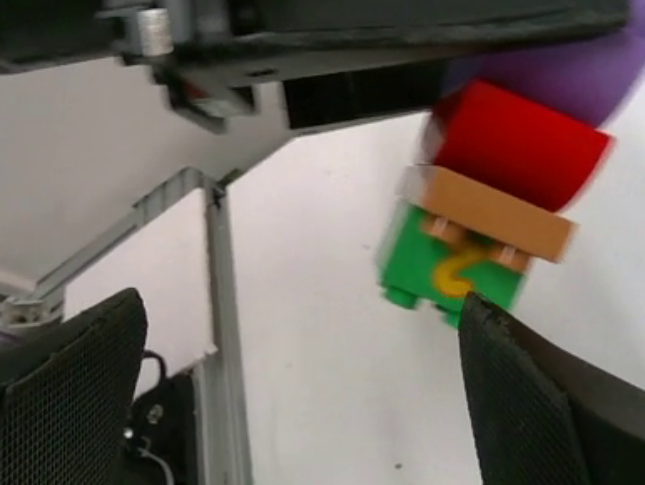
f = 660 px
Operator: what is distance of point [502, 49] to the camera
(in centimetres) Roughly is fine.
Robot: 13 centimetres
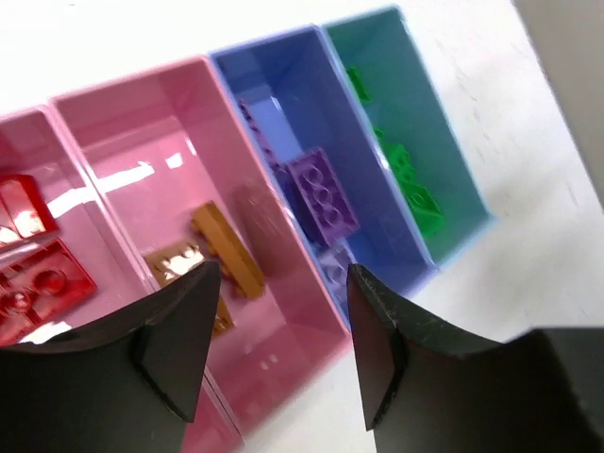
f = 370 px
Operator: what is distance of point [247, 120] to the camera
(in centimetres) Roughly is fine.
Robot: 24 centimetres
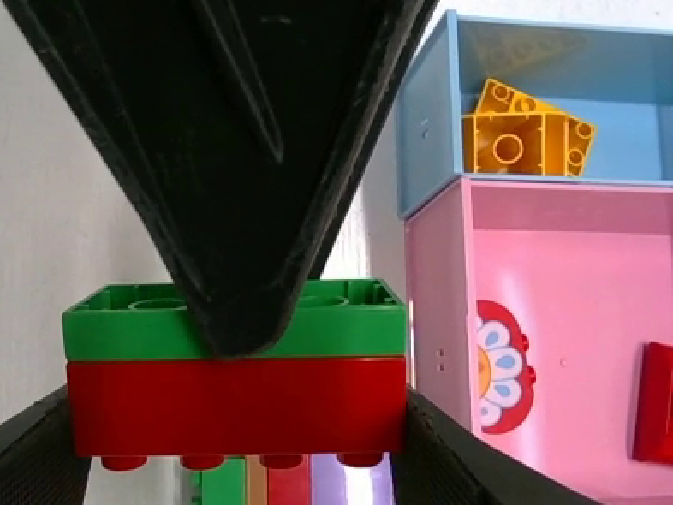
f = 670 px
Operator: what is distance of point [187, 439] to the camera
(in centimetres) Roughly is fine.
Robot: 12 centimetres
